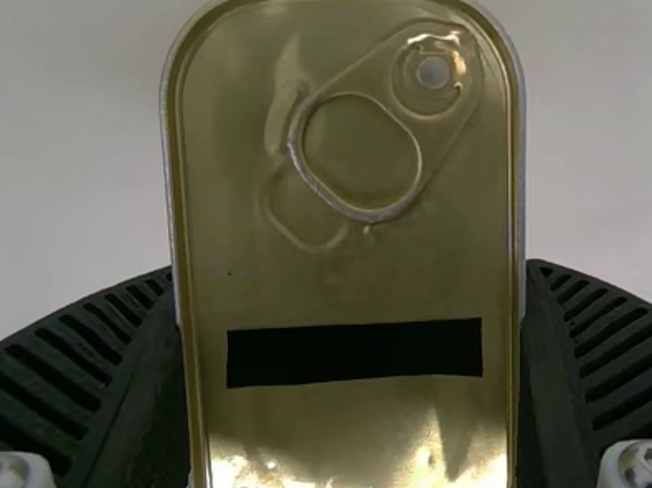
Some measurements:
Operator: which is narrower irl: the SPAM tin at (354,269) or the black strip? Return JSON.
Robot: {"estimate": "black strip"}
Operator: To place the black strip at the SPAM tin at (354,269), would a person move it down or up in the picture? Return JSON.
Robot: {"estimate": "up"}
